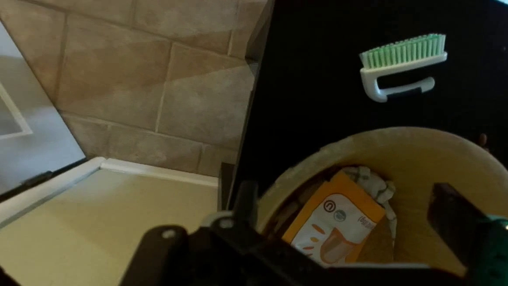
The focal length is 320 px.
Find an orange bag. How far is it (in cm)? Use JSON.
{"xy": [335, 223], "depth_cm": 30.2}
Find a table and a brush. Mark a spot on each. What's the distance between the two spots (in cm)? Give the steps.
Table: pixel (315, 105), depth ≈ 40.2 cm
Brush: pixel (404, 65), depth ≈ 39.1 cm
Gap across the image ≈ 11.6 cm
Depth gap = 40.2 - 39.1 = 1.1 cm
Distance = √(gap across the image² + depth gap²) = √(11.6² + 1.1²) = 11.7 cm
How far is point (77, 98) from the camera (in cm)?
102.1
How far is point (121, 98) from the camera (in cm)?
104.3
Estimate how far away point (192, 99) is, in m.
1.080
